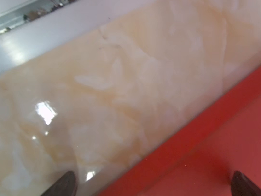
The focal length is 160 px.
Tell me the horizontal and vertical moves to align the end effector with the aluminium rail @ [3, 19].
=> Left by 8.1 centimetres and up by 8.0 centimetres
Along the approach direction, how far must the gripper still advance to reach the aluminium rail @ [3, 19]?
=> 3.5 centimetres
